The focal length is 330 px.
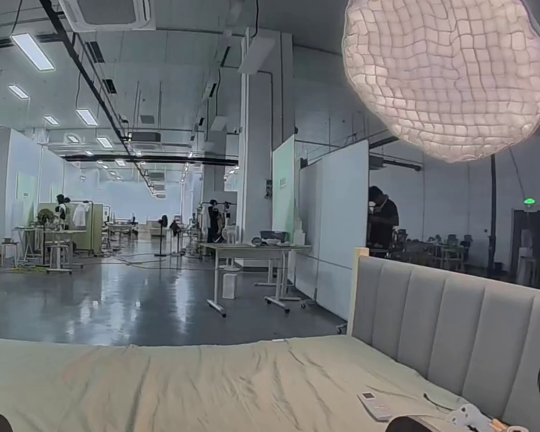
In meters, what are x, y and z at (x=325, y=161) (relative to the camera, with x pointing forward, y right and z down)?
(3.943, 0.676, -0.654)

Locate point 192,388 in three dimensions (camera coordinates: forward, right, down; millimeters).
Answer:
(823, -205, 482)

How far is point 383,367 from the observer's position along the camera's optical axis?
3.416ft

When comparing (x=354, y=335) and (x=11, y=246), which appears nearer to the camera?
(x=354, y=335)

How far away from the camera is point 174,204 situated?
7133 mm

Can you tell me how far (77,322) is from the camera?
2618mm

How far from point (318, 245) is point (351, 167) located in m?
1.129

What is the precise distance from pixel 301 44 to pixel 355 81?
6308mm

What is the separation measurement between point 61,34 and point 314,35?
15.900 feet

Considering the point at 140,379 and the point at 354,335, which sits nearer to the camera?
the point at 140,379

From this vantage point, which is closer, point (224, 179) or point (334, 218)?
point (334, 218)

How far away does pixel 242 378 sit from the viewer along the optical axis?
0.919 m

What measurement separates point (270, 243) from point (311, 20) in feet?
15.490

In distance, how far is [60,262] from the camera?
4.978m

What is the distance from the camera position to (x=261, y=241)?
12.447 ft

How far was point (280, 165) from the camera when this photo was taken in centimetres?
484.0

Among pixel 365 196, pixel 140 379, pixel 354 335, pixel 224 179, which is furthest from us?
pixel 224 179

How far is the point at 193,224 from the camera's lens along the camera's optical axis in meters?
7.082

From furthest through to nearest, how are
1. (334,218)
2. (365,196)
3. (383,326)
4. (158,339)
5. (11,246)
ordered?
1. (11,246)
2. (334,218)
3. (365,196)
4. (158,339)
5. (383,326)

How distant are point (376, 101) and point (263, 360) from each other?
3.788 ft

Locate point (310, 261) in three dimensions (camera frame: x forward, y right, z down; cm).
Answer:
(426.2, 52.7, 58.2)

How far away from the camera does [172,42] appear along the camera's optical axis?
6364 mm

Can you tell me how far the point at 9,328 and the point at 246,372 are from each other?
8.335 ft
